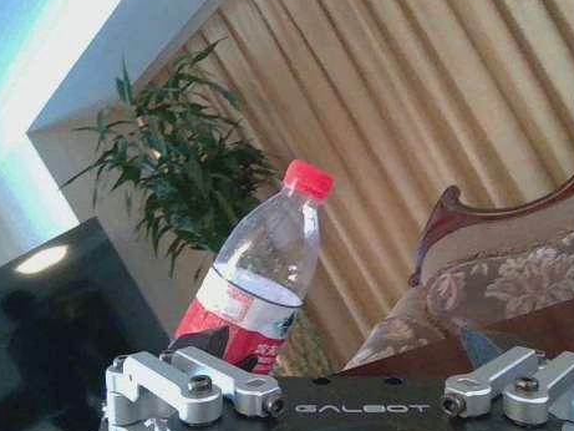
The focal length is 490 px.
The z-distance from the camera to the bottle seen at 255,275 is 0.31m.
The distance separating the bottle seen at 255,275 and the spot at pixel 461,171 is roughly 2.16m.
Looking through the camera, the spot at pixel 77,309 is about 2.44m away.
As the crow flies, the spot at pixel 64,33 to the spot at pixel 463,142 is 1.92m.
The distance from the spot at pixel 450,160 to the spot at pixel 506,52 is 0.53m.
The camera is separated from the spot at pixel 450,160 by 2.29m.
